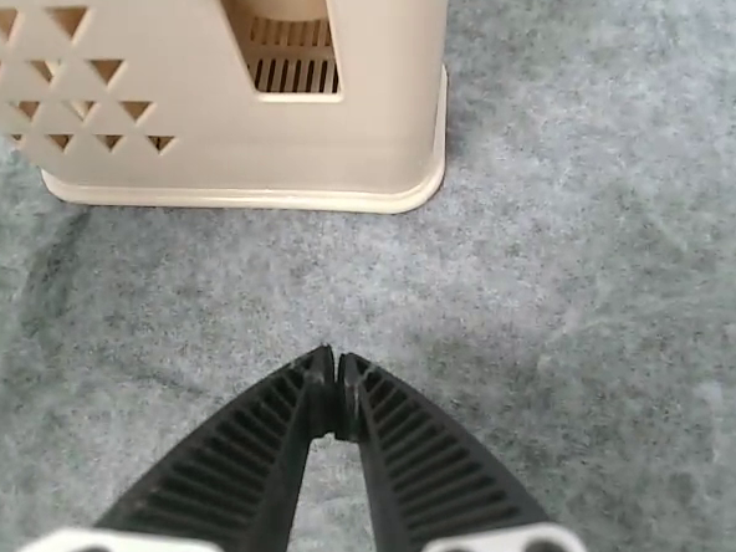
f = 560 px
**Question:** Which sits further from the lens, pixel (34, 343) or the basket @ (219, 139)?
**Answer:** Seen from the camera, of the basket @ (219, 139) and pixel (34, 343) the further one is pixel (34, 343).

**Question:** The basket @ (219, 139) and pixel (279, 335): distance?
**Answer:** The straight-line distance between the basket @ (219, 139) and pixel (279, 335) is 0.062 m.

**Question:** Is pixel (279, 335) less than 0.3 m from the camera? Write 1 for yes and 0 for no.
**Answer:** 1

**Question:** Depth-wise, pixel (320, 126) or pixel (122, 407): which comes first?
**Answer:** Of pixel (122, 407) and pixel (320, 126), the one nearer the lens is pixel (320, 126).

